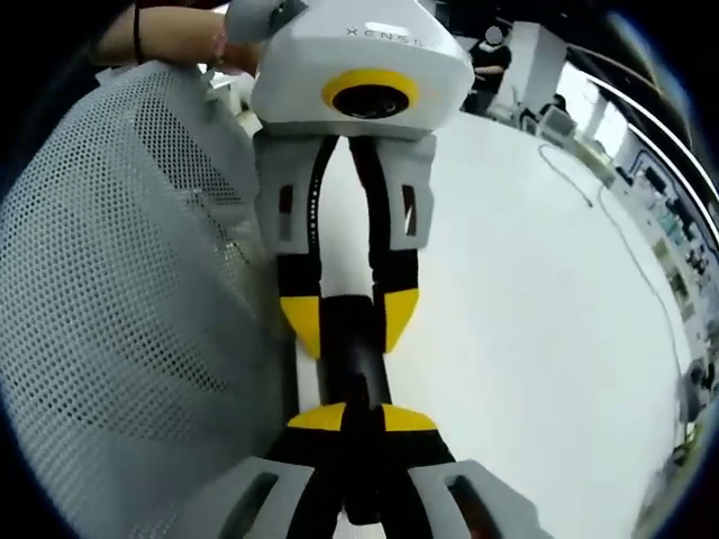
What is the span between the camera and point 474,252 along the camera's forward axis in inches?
8.47

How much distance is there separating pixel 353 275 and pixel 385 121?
12.9cm

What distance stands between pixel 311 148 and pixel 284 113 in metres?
0.031

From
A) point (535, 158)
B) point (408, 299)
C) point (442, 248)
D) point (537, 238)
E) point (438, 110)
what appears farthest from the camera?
point (535, 158)

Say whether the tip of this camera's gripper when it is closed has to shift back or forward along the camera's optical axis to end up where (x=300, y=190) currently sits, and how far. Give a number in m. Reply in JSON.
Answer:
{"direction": "back", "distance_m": 0.023}

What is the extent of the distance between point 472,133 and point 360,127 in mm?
546

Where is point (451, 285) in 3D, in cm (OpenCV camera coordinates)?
(7.8, -0.3, 19.2)

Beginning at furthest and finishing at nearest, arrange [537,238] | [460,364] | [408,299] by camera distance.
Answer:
[537,238], [460,364], [408,299]

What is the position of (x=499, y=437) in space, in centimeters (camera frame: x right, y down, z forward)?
(10.0, 10.6, 12.4)

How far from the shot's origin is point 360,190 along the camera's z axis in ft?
0.846

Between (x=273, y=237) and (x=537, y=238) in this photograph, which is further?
(x=537, y=238)

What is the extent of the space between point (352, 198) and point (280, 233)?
159 mm

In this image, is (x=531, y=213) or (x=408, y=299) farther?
(x=531, y=213)

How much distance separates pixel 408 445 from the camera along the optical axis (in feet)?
0.220

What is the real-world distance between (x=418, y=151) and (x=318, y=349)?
129 mm

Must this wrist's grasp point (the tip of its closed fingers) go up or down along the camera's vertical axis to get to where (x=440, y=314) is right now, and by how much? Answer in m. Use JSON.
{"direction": "up", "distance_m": 0.035}

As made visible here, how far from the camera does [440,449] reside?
0.062 meters

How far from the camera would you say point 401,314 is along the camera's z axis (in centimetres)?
13.8

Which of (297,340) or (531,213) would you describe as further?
(531,213)

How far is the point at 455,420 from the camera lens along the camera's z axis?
134 millimetres

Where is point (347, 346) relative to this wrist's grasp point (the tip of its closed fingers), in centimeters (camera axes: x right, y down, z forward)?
(-1.9, -2.0, 1.7)

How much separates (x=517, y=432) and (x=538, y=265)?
182mm

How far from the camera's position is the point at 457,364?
0.156 meters

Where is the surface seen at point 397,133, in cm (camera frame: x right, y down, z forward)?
(1.7, -7.2, 9.1)

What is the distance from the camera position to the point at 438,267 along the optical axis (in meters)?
0.202

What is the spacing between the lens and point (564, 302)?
7.40 inches

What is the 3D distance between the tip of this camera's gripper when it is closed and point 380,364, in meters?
0.018
